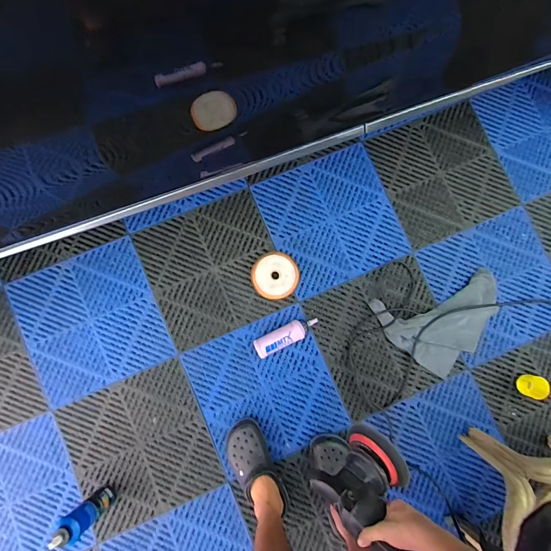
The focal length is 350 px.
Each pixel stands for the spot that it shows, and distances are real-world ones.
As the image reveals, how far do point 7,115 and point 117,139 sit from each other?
0.284m

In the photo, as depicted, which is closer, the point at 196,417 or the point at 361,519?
the point at 361,519

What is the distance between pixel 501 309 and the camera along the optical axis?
1.139 meters

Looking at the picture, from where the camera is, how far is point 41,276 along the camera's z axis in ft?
3.556

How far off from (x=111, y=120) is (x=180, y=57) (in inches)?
11.02

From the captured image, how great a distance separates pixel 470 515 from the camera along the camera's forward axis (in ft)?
3.343

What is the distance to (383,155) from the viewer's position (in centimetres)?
116.3

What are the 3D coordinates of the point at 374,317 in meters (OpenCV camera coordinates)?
(0.310, 0.131, 1.110)

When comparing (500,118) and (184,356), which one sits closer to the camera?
(184,356)

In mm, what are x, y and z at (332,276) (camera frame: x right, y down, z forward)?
(182, 4, 1125)

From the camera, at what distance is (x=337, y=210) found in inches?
45.05

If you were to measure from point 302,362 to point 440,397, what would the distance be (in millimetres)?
437

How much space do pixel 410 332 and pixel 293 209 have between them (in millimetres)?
526

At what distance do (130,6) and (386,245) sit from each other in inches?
38.41

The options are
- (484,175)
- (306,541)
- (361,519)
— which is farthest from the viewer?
(484,175)

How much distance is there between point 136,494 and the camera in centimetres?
101.5

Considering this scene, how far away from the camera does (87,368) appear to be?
1063 millimetres

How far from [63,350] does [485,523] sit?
1331 mm

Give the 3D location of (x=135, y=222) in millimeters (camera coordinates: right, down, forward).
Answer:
(-441, -168, 1116)

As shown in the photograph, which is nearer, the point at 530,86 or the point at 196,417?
the point at 196,417

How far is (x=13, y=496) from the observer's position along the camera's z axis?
1013 mm

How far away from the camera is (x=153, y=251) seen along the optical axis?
1.100m

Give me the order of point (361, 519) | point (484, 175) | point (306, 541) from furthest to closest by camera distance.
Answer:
point (484, 175) > point (306, 541) > point (361, 519)
